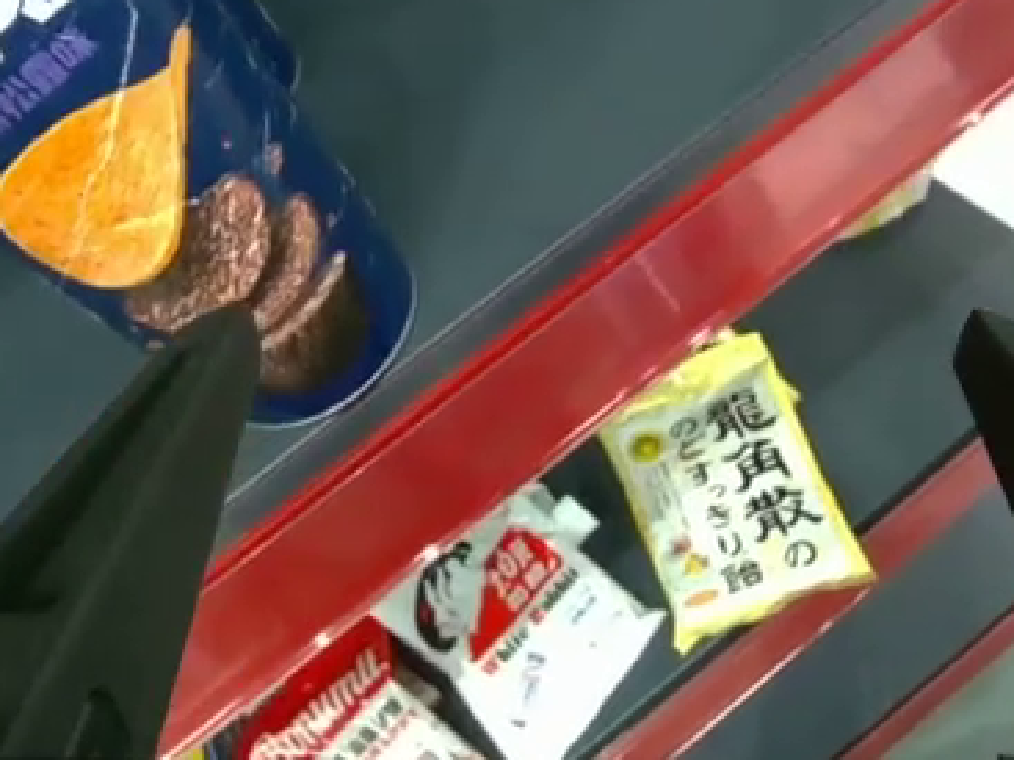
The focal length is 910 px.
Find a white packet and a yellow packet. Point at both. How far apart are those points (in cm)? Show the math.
White packet: pixel (526, 625), depth ≈ 60.0 cm
Yellow packet: pixel (736, 498), depth ≈ 60.5 cm
Offset in the image plane ≈ 16.2 cm
Depth offset = 60.5 - 60.0 = 0.5 cm
Straight-line distance = √(offset in the image plane² + depth offset²) = √(16.2² + 0.5²) = 16.2 cm
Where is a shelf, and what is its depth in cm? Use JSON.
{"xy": [576, 56], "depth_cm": 27.2}
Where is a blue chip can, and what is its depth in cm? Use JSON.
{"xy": [78, 114], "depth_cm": 15.2}
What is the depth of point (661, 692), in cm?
58.5
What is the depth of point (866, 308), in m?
0.674
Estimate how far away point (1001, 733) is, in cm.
96.1
